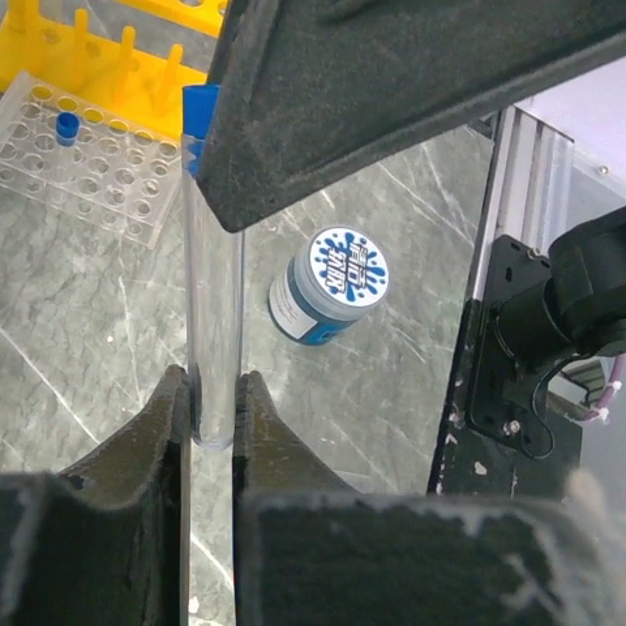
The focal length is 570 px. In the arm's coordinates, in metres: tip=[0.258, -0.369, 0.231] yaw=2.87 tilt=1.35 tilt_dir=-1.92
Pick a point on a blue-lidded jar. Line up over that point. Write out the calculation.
Blue-lidded jar: pixel (329, 287)
Going straight down, the gripper lands at: (122, 497)
Gap right in the picture: about 0.110 m
Gap up in the picture: about 0.126 m
Picture right, in the arm's axes = (cos(yaw), sin(yaw)) = (cos(2.87), sin(2.87)) = (-0.963, 0.268)
Picture up, in the arm's axes = (-sin(yaw), cos(yaw)) = (-0.268, -0.963)
Move = gap right * picture right + gap up * picture up = 0.110 * (-0.963, 0.268) + 0.126 * (-0.268, -0.963) = (-0.140, -0.092) m
Goal = tip + move = (0.258, -0.369) + (-0.140, -0.092) = (0.118, -0.461) m
Distance to move = sqrt((-0.140)^2 + (-0.092)^2) = 0.168 m
Lined up to begin with (within 0.02 m)? 0.168 >= 0.02, so no
